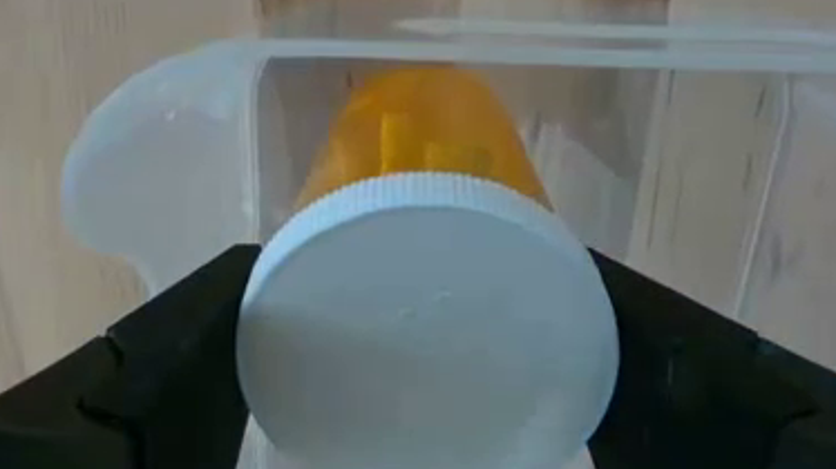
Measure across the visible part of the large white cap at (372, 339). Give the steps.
Real span: about 4.1 cm
Edge pixels: (238, 339), (615, 339)
Apparent span = 615 - 238 = 377 px
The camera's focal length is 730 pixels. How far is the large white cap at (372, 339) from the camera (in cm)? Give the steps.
Distance from the camera = focal length * real span / apparent span = 730 * 4.1 / 377 = 7.9 cm
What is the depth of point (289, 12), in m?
0.16
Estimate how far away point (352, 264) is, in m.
0.08
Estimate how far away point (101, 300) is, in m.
0.19
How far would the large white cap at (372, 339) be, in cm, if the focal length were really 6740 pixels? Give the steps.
Distance from the camera = focal length * real span / apparent span = 6740 * 4.1 / 377 = 73.3 cm
